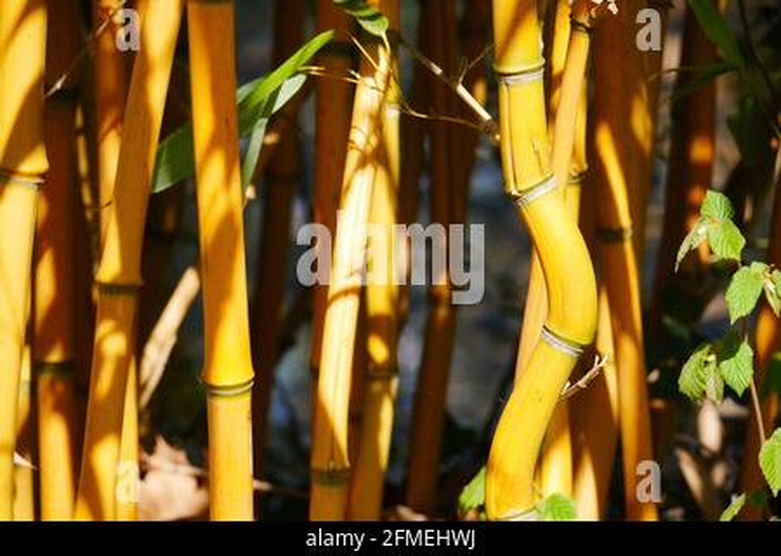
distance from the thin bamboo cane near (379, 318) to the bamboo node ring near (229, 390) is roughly 0.25 meters
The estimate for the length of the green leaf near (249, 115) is 0.18 meters.
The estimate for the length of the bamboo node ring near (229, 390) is 0.03 meters.
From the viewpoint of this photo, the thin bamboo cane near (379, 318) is 1.75 meters away.
